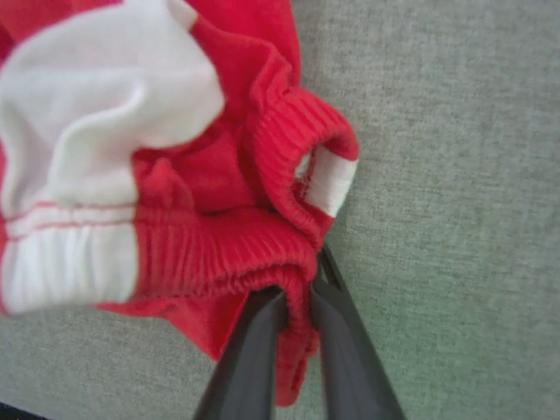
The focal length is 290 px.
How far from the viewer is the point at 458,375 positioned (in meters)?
0.095

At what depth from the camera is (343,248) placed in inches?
3.84

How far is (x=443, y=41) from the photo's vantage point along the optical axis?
0.295ft

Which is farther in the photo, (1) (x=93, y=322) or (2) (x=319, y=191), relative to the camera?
(1) (x=93, y=322)

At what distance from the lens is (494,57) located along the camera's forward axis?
87 millimetres

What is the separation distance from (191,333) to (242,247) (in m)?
0.047

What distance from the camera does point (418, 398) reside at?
0.321ft

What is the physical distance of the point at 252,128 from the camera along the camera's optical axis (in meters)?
0.079

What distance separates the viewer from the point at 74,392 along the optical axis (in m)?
0.127

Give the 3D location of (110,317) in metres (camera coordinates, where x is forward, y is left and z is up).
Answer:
(0.116, 0.066, -0.042)

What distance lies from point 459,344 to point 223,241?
0.287 ft

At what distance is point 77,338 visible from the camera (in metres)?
0.118

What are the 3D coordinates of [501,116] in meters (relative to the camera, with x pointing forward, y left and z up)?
(0.087, -0.072, 0.030)

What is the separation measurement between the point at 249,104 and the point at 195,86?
23mm

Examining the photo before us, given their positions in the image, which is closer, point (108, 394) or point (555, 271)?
point (555, 271)

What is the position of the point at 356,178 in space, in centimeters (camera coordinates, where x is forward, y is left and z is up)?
(9.5, -2.5, 1.0)

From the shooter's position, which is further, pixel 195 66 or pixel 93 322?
pixel 93 322

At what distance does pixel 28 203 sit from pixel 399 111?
0.097 meters

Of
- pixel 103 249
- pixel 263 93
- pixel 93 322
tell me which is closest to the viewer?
pixel 103 249

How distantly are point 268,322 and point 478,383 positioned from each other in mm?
83

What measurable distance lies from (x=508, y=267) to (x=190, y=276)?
0.323ft

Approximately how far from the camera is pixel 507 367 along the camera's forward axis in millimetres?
92

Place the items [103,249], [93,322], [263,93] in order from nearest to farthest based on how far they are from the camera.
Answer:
[103,249] < [263,93] < [93,322]
